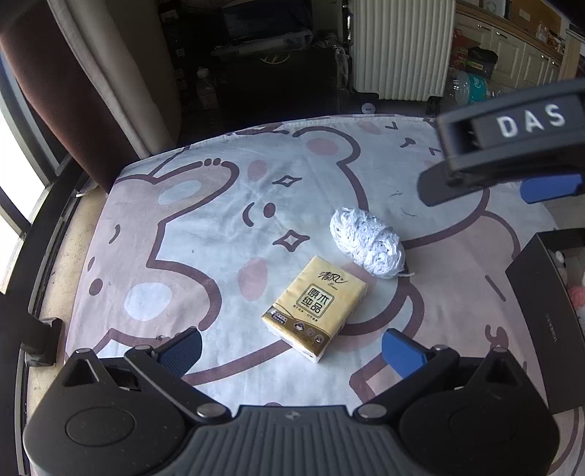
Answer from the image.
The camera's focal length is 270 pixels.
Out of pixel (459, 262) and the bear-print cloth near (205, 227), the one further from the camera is the bear-print cloth near (205, 227).
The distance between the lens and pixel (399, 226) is 28.4 cm.
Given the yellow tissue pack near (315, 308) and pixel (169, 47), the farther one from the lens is pixel (169, 47).
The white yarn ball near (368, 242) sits 23.2 cm from the camera.
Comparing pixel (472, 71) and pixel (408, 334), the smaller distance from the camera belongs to pixel (408, 334).
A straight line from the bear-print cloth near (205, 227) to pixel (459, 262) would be 29.0 cm long.
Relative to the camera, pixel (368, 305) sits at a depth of 23.6 cm.
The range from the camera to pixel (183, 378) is 21.2 cm.
